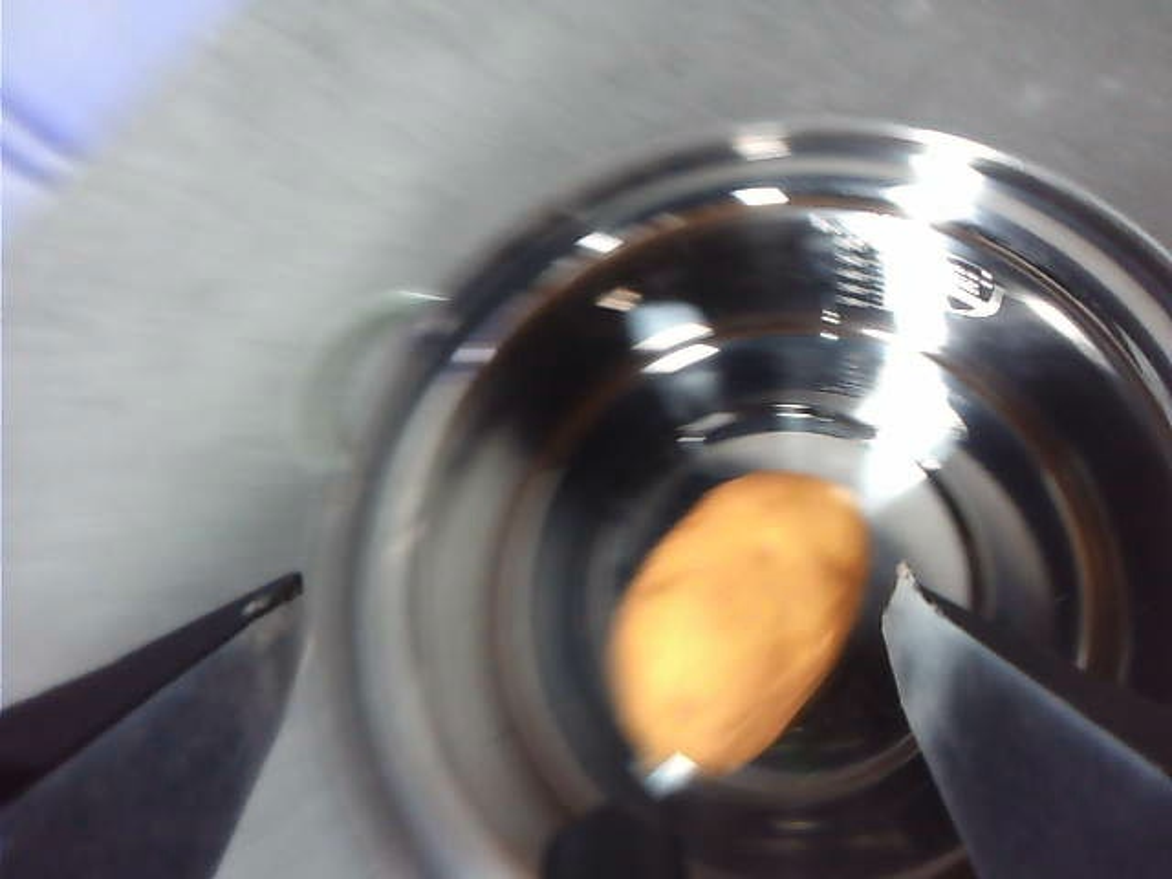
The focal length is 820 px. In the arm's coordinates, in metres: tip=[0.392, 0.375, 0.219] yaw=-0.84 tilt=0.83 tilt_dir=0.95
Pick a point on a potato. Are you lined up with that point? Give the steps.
Potato: at (740, 619)
Where the gripper would land if it went straight down: (680, 685)
Gap right in the picture ≈ 0.017 m
Gap up in the picture ≈ 0.016 m
Picture right, in the arm's axes = (cos(yaw), sin(yaw)) = (cos(-0.84), sin(-0.84)) = (0.667, -0.745)
Picture up, in the arm's axes = (-sin(yaw), cos(yaw)) = (0.745, 0.667)
Move = gap right × picture right + gap up × picture up = 0.017 × (0.667, -0.745) + 0.016 × (0.745, 0.667) = (0.023, -0.002) m
Goal = tip + move = (0.392, 0.375) + (0.023, -0.002) = (0.415, 0.373) m
Distance to move = √(0.023² + (-0.002)²) = 0.023 m
Lined up (within 0.02 m)? 0.023 ≥ 0.02, so no
